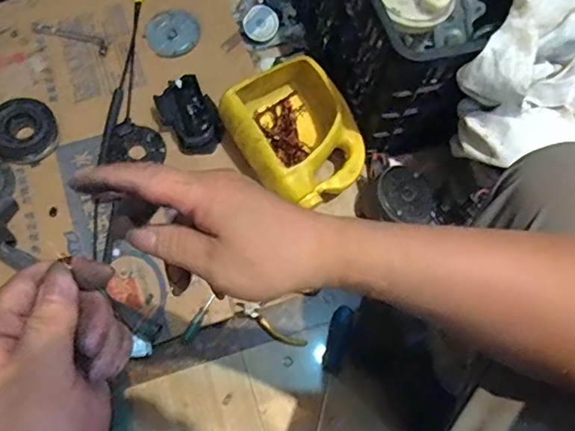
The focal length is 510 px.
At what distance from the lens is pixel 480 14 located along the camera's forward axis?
831 mm

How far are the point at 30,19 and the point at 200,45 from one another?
0.31m

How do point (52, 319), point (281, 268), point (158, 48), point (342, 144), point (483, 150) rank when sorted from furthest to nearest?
1. point (158, 48)
2. point (342, 144)
3. point (483, 150)
4. point (281, 268)
5. point (52, 319)

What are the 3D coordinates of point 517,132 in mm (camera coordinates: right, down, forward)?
(307, -111, 684)

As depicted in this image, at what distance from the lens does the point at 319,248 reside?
0.935 feet

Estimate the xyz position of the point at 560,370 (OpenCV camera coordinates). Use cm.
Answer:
(15.9, 9.0, 29.8)

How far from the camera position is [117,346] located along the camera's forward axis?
0.28m

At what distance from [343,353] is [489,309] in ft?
1.59

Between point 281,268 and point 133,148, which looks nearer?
point 281,268

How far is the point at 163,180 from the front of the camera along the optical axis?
0.28m

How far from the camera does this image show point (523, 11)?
715 mm

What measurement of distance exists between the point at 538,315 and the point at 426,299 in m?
0.06

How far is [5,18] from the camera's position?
94.1 centimetres

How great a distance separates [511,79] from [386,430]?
0.50m

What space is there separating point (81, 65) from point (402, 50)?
59.4cm

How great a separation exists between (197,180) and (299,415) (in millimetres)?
548

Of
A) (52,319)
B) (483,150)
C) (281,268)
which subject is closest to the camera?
(52,319)

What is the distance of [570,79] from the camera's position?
2.430ft

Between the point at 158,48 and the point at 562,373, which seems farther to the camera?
the point at 158,48

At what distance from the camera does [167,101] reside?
0.83 meters

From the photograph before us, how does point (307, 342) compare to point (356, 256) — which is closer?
point (356, 256)

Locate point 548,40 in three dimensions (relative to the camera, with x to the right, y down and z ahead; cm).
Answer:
(34.7, -23.3, 68.1)

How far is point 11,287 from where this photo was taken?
0.842ft
